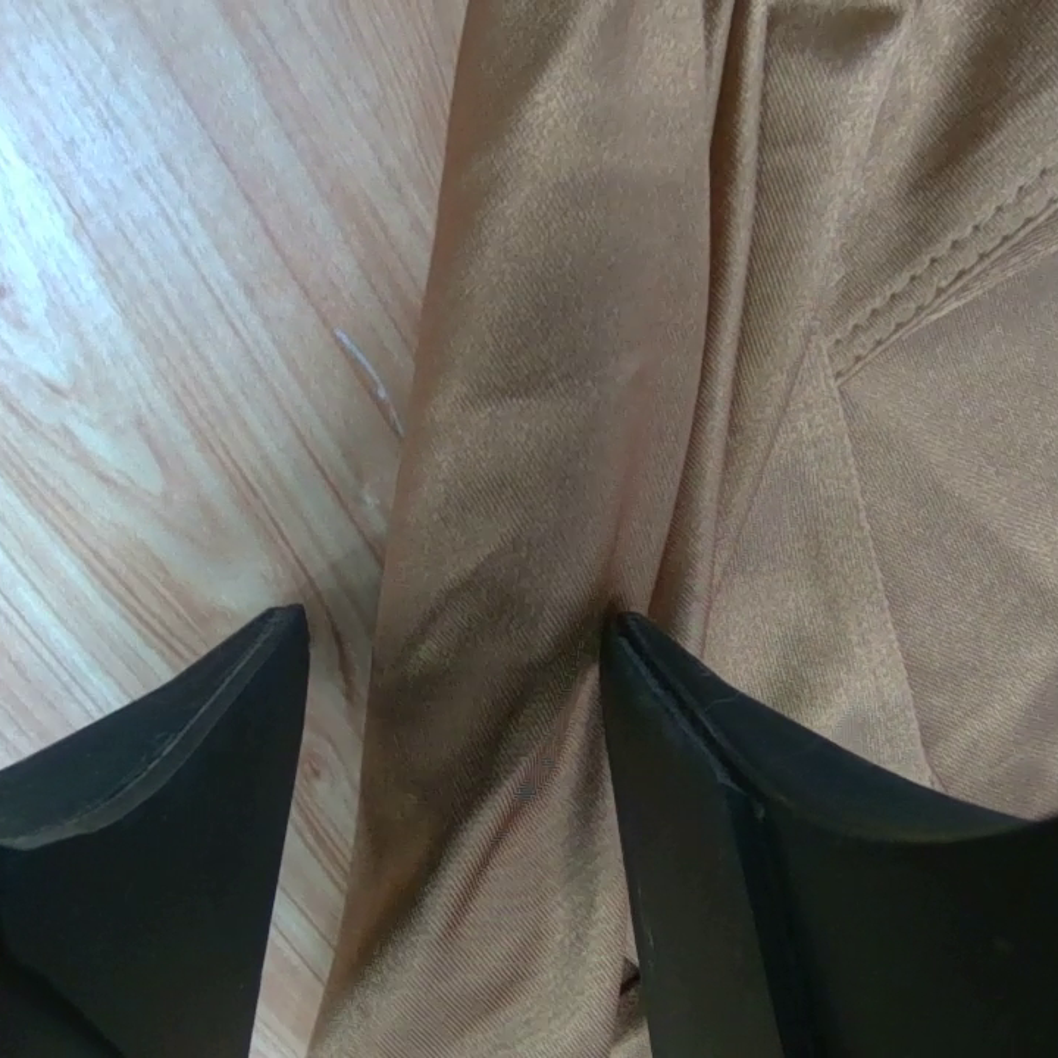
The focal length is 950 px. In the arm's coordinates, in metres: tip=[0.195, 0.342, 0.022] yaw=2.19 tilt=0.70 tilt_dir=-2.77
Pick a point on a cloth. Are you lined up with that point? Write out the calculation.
Cloth: pixel (913, 372)
Where the gripper would land, going straight down: (450, 634)
Gap right in the picture ≈ 0.083 m
Gap up in the picture ≈ 0.039 m
Picture right, in the arm's axes = (cos(yaw), sin(yaw)) = (cos(2.19), sin(2.19)) = (-0.580, 0.814)
Picture up, in the arm's axes = (-sin(yaw), cos(yaw)) = (-0.814, -0.580)
Move = gap right · picture right + gap up · picture up = 0.083 · (-0.580, 0.814) + 0.039 · (-0.814, -0.580) = (-0.080, 0.045) m
Target = tip + move = (0.195, 0.342) + (-0.080, 0.045) = (0.115, 0.387) m
Distance to move = √((-0.080)² + 0.045²) = 0.092 m
Lined up (within 0.02 m)? 0.092 ≥ 0.02, so no
